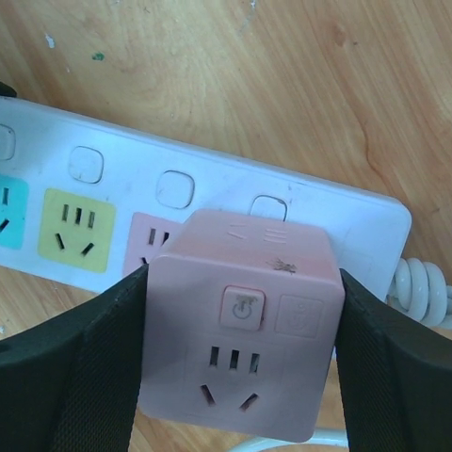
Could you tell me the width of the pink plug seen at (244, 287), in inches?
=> That'd be about 2.3 in.
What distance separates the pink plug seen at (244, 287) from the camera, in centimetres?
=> It's 12.0 cm away.
